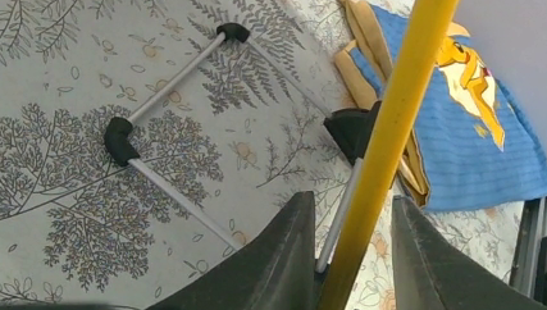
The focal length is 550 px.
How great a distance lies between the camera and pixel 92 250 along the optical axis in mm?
253

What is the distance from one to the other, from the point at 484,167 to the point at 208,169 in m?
0.399

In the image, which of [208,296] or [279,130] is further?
[279,130]

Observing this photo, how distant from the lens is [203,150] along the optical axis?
1.066 feet

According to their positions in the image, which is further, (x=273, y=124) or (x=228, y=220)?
(x=273, y=124)

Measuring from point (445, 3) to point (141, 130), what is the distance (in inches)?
9.11

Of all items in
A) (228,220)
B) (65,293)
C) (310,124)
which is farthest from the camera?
(310,124)

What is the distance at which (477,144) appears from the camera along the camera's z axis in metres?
0.622

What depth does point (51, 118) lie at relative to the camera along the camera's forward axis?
268 millimetres

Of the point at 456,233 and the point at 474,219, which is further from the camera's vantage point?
the point at 474,219

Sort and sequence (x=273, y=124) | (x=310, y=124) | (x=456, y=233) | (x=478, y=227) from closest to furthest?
(x=273, y=124)
(x=310, y=124)
(x=456, y=233)
(x=478, y=227)

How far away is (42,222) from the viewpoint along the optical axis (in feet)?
0.801

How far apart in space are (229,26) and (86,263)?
199 millimetres

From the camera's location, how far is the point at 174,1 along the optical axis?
0.366 m

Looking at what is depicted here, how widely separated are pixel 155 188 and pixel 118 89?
57 millimetres

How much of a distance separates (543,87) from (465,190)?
1.224ft

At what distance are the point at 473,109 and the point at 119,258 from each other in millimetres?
536

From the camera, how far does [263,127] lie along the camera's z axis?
373 mm

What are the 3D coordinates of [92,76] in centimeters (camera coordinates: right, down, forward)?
(-9.0, -4.0, 29.5)

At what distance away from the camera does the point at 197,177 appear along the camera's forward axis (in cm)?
31.2

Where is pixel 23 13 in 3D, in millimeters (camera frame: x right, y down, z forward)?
(-118, -68, 284)

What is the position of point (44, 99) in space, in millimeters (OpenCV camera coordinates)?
(-103, -26, 270)

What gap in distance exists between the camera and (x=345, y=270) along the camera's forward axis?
0.120m
